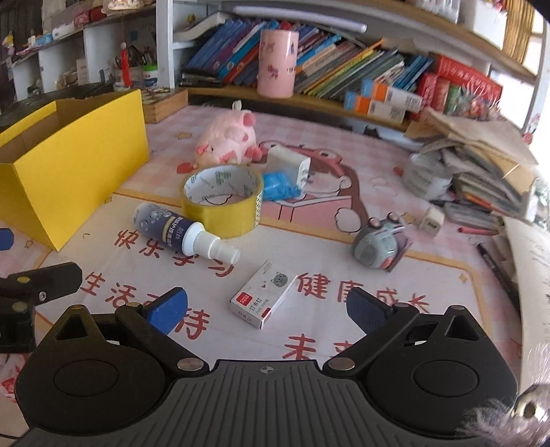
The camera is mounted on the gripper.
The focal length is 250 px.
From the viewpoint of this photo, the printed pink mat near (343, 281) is 22.6 cm away.
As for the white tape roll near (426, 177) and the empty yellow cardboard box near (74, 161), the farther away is the white tape roll.
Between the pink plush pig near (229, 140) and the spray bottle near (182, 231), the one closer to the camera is the spray bottle.
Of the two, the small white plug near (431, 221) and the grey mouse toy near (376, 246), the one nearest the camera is the grey mouse toy.
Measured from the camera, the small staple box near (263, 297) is 19.4 cm away.
